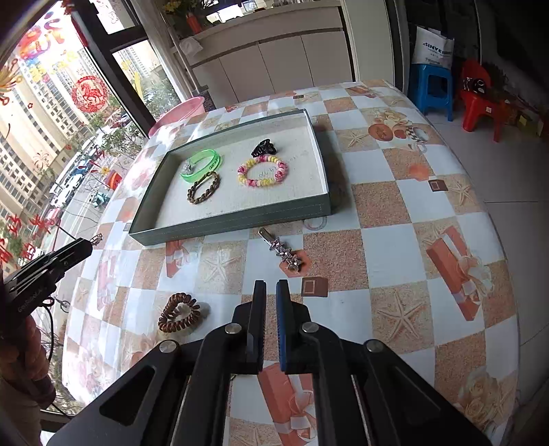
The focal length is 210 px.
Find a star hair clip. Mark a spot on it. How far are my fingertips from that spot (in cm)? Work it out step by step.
Where the fingertips would meet: at (270, 292), depth ≈ 12.9 cm
Star hair clip: at (282, 252), depth ≈ 21.9 cm
Ahead = object depth − fingertip depth = 21.9 − 12.9 = 9.0 cm
Right of the fingertips ≈ 1.3 cm
Down from the fingertips ≈ -1.8 cm
Total distance = √(ahead² + right² + down²) = √(9.0² + 1.3² + (-1.8)²) = 9.3 cm
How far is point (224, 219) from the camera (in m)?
0.238
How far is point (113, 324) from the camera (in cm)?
23.8
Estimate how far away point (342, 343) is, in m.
0.067
